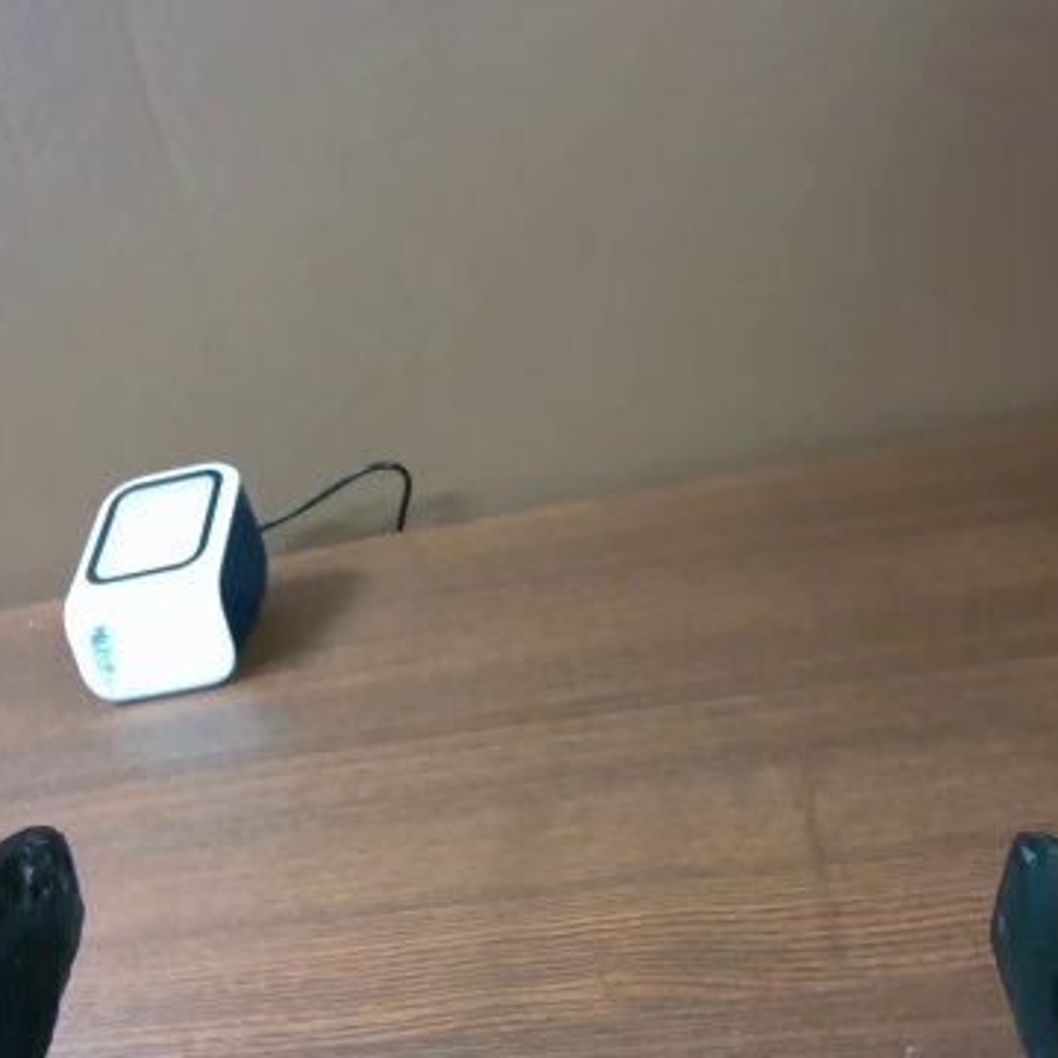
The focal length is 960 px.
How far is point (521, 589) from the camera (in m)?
0.541
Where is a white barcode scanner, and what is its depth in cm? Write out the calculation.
Position in the image: (171, 574)
Opposite edges: (66, 603), (265, 563)
Size in the image = sqrt((265 - 66)^2 + (603 - 563)^2) = 203 px
Actual size ≈ 11.0 cm
Distance from the camera = focal length * actual size / size in the image = 960 * 11.0 / 203 = 52.0 cm
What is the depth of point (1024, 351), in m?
0.604
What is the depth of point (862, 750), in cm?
36.5
